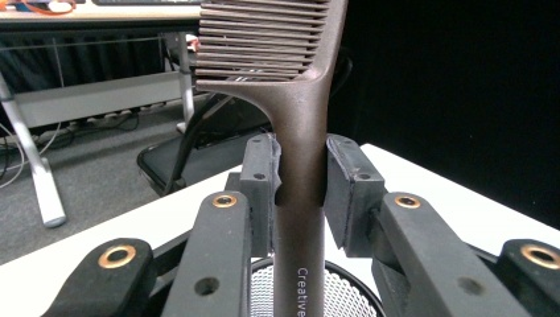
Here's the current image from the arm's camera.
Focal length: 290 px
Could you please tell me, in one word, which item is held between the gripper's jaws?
Comb

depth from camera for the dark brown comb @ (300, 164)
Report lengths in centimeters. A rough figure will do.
Its depth is about 10 centimetres.

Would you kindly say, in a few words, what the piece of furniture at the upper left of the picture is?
A table

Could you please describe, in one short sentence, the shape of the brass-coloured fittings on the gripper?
They are round, like small rings.

